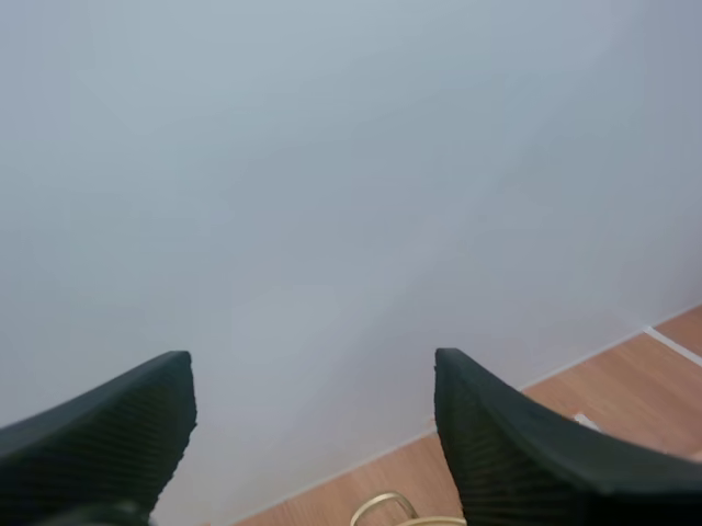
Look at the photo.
- Determine whether the point at column 296, row 20 is positioned farther from the camera than the point at column 661, row 350.
Options: No | Yes
- No
- Estimate how far from the lens the point at column 440, row 294 is.
Options: 7.2 inches | 15.2 inches
- 15.2 inches
- Need the closer of the point at column 347, row 471 and the point at column 124, row 427 to the camera.
Options: the point at column 124, row 427 | the point at column 347, row 471
- the point at column 124, row 427
- Which is the closer of the two, the point at column 610, row 374 or the point at column 687, row 160?
Options: the point at column 687, row 160 | the point at column 610, row 374
- the point at column 687, row 160
